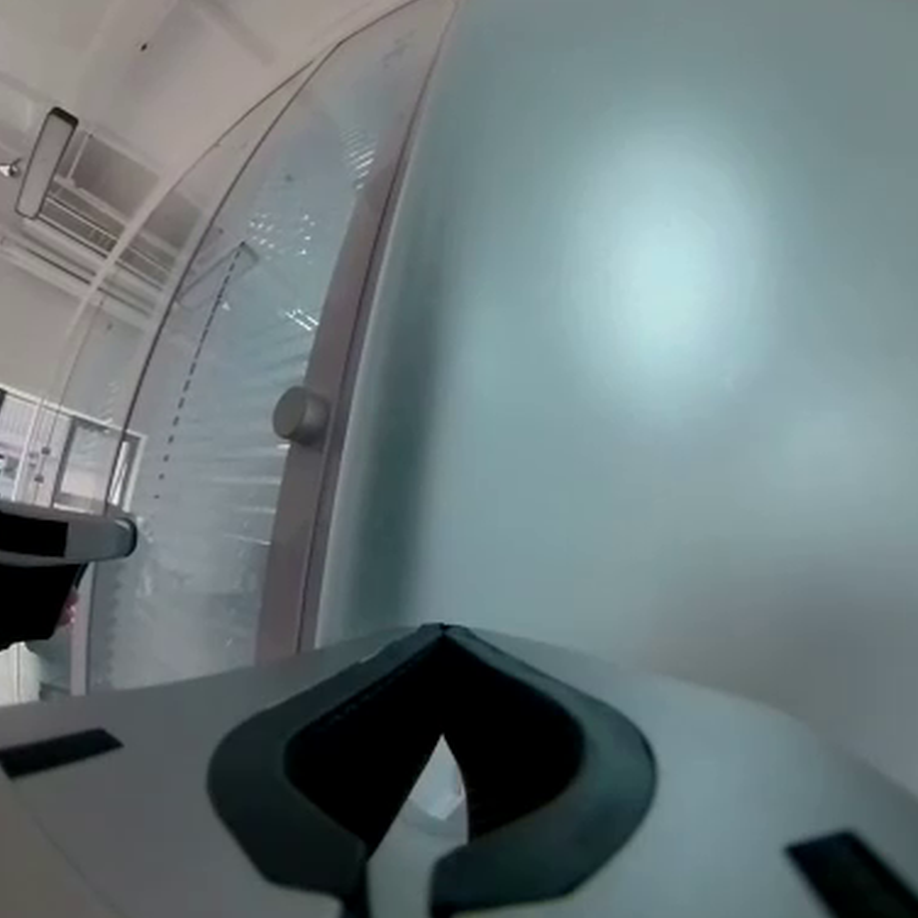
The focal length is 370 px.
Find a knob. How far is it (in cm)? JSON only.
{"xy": [301, 413], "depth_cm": 19.0}
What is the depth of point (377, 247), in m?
0.237
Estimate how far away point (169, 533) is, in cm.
30.9
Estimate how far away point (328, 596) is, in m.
0.182
